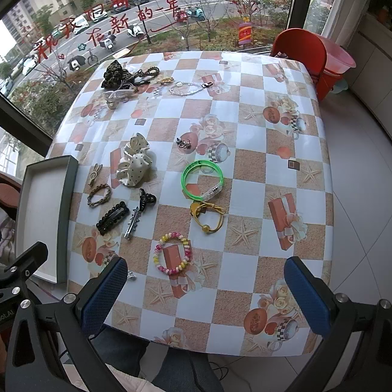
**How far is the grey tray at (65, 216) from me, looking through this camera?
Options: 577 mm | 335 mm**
335 mm

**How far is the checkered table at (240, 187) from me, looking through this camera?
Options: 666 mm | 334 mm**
334 mm

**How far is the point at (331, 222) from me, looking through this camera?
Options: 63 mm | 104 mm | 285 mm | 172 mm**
285 mm

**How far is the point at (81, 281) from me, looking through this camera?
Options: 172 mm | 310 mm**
310 mm

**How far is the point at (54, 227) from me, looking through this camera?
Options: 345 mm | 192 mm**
345 mm

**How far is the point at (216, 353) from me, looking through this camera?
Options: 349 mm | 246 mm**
246 mm

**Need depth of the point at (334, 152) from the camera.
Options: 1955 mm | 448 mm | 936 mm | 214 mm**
936 mm

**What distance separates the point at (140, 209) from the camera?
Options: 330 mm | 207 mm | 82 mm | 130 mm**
330 mm

